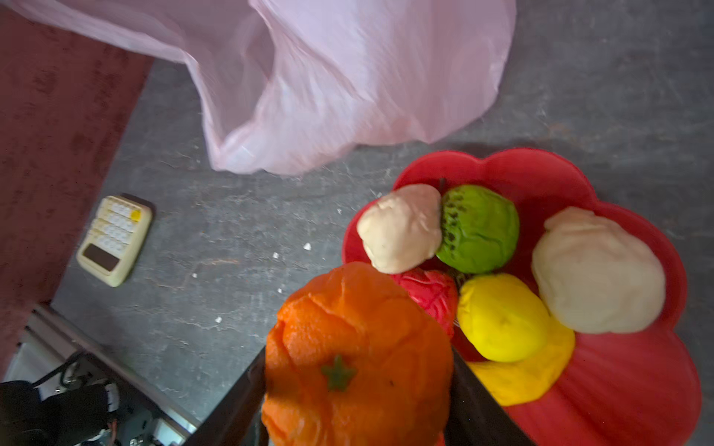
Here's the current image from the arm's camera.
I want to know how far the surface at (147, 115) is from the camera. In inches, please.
20.4 inches
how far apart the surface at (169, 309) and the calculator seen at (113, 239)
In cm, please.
16.5 centimetres
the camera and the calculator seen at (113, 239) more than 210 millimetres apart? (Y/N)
Y
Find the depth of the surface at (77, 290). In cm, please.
46.3 centimetres
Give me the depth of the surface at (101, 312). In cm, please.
42.6 centimetres
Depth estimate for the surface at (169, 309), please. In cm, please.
37.8 centimetres
